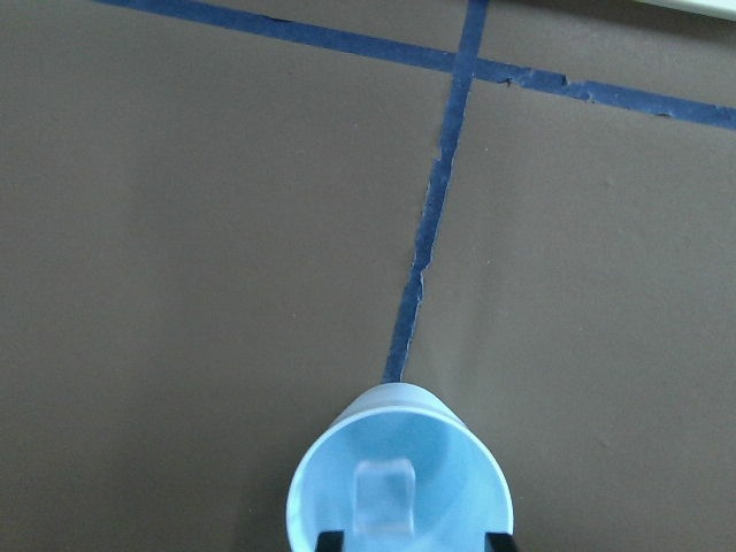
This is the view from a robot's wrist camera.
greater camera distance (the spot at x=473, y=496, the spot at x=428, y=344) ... The spot at x=428, y=344.
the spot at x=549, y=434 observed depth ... 10.2 inches.
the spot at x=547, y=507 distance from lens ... 10.2 inches.
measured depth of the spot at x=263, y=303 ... 10.4 inches.
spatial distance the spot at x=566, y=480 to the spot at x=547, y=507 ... 0.6 inches.
